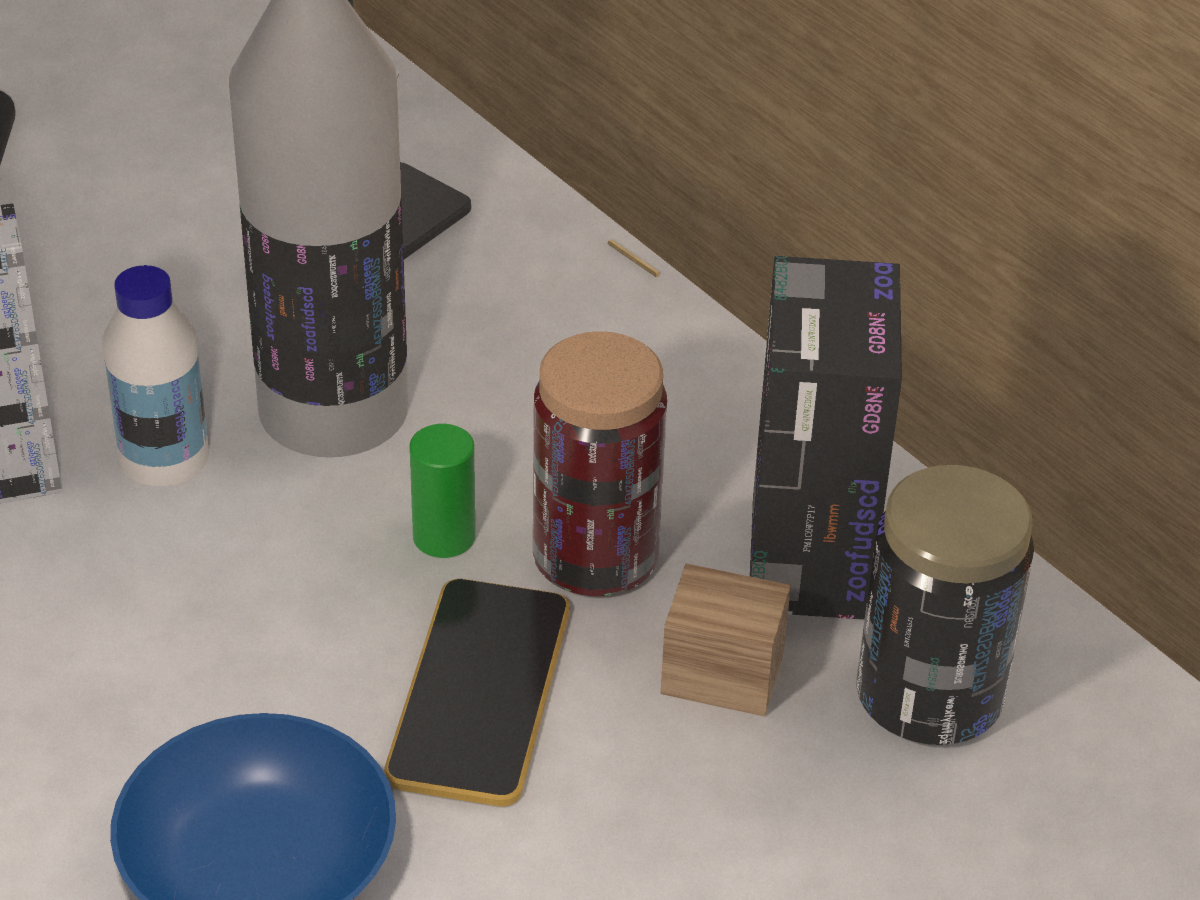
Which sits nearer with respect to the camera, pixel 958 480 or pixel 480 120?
pixel 958 480

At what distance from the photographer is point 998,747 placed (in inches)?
52.74

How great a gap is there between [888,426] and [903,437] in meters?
0.71

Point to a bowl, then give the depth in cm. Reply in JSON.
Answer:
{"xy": [254, 814], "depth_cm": 129.1}

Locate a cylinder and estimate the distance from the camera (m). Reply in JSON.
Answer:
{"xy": [443, 490], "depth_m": 1.393}

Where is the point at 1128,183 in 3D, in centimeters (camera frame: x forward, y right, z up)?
(168.4, 34.4, 17.3)

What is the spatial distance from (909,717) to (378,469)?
0.35 m

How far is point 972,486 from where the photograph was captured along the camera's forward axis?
1.29m

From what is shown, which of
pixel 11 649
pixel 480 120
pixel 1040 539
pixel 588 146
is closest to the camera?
pixel 11 649

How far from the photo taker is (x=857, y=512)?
1.35 metres

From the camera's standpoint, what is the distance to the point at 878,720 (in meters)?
1.34

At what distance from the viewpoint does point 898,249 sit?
6.270ft

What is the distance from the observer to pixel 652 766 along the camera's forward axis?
4.347ft

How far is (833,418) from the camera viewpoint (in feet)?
4.28

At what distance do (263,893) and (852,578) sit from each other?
355 millimetres

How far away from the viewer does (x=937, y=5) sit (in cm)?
176.0

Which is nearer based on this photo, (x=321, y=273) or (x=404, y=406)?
(x=321, y=273)

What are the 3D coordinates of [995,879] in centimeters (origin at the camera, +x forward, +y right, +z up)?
(127.7, 19.5, -21.2)

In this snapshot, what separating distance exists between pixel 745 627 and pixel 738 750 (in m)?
0.07
